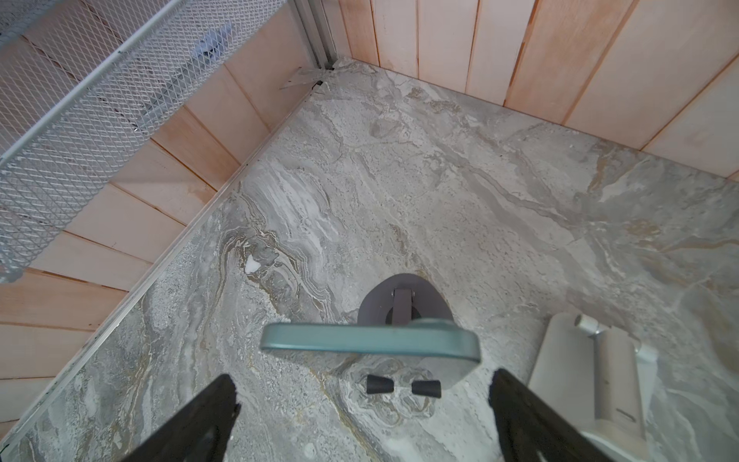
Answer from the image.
Distance from the teal-edged phone located at 370,339 to the grey round-based phone stand located at 399,295? Give it in m. Tell me briefly.
Approximately 0.157 m.
Tell me the distance from the viewpoint to the teal-edged phone located at 370,339. Give it in m. Tell me briefly.
Maybe 0.075 m.
What's the range from the camera to the grey round-based phone stand located at 399,295? Give it in m. Tell me briefly.
About 0.228 m from the camera.
Tell me the distance from the viewpoint to the surface at 203,93. Give it in m. Tell me briefly.
Maybe 0.336 m.
Okay, the surface at 67,191 versus the surface at 147,269: which one's closer to the camera? Tell me briefly.
The surface at 67,191, I think.
